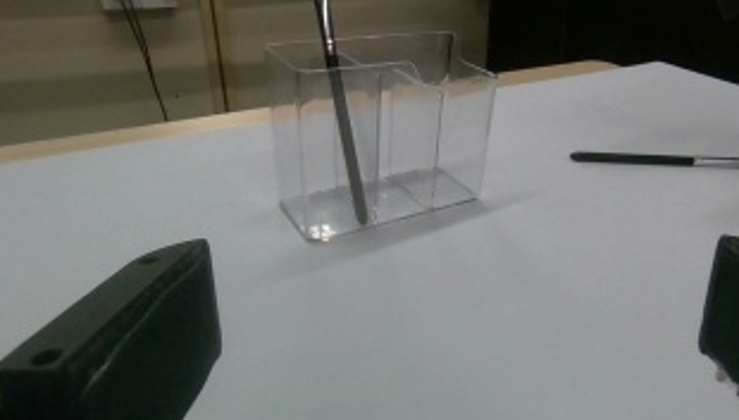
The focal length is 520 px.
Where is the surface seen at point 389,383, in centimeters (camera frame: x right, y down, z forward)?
(0.9, 7.3, 21.7)

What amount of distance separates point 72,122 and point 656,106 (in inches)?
53.25

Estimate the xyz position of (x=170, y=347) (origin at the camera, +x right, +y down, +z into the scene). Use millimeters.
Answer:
(-29, 20, 77)

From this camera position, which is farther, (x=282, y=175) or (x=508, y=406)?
(x=282, y=175)

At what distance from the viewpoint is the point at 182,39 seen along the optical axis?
1428mm

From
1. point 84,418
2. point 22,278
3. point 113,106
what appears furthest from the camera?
point 113,106

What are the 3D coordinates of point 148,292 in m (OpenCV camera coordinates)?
(-0.031, 0.012, 0.075)

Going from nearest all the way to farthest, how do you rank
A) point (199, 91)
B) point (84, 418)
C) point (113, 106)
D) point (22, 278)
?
point (84, 418)
point (22, 278)
point (113, 106)
point (199, 91)

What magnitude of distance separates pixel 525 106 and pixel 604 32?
1043mm

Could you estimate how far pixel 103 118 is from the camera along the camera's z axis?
1.402 metres

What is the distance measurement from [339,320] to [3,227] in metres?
0.218

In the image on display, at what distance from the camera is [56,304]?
0.261 metres

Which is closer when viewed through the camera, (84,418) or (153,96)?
(84,418)

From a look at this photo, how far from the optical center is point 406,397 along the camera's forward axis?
0.210 meters

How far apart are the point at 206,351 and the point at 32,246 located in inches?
10.58

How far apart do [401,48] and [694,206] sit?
0.234 meters

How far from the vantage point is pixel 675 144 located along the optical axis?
44.6cm

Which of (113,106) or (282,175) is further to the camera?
(113,106)

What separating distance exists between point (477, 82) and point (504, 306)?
5.27 inches

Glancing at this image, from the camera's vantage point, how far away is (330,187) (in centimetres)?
29.2

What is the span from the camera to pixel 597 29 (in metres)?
1.394

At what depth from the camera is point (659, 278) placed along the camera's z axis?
0.279 m

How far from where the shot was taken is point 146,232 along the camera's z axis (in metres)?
0.316
